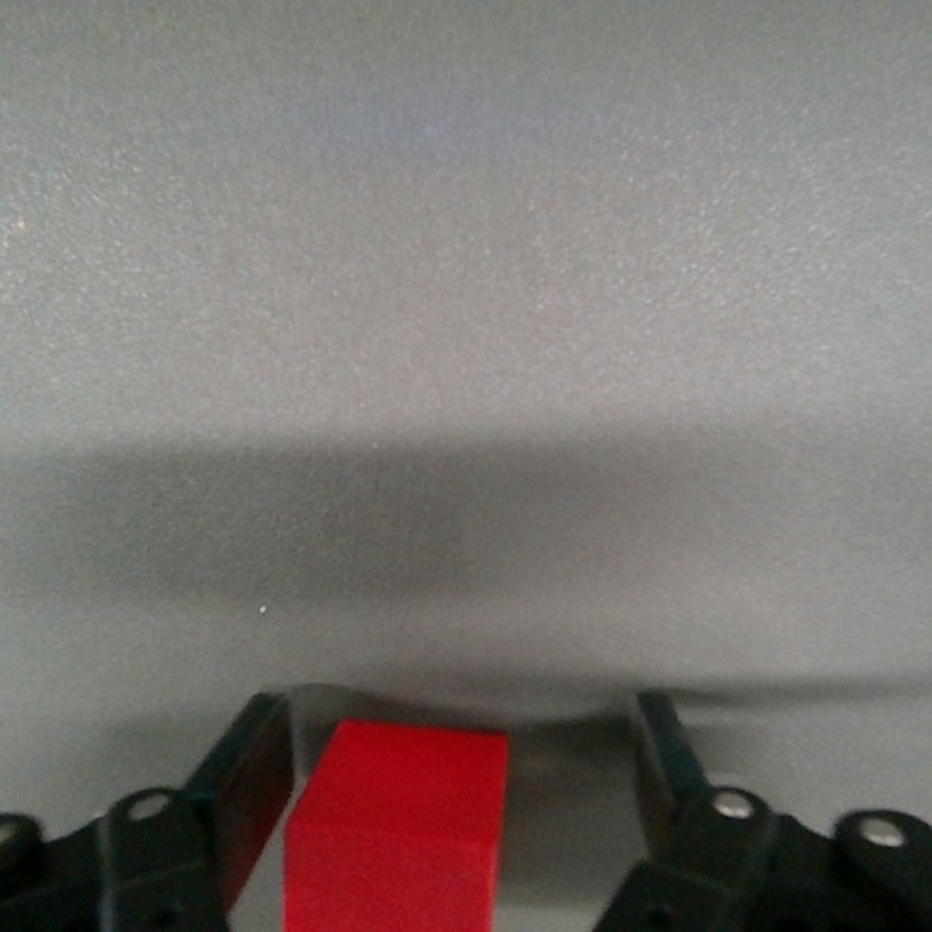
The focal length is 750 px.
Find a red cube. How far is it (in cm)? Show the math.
Location: (397, 820)
Endpoints: (288, 823), (499, 839)
Apparent span = √((499 - 288)² + (839 - 823)²) = 212 px
Actual span ≈ 3.4 cm
Distance from the camera = focal length · actual span / apparent span = 750 · 3.4 / 212 = 12.0 cm
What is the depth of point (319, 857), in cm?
11.9
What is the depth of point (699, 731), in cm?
15.1
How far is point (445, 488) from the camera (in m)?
0.147
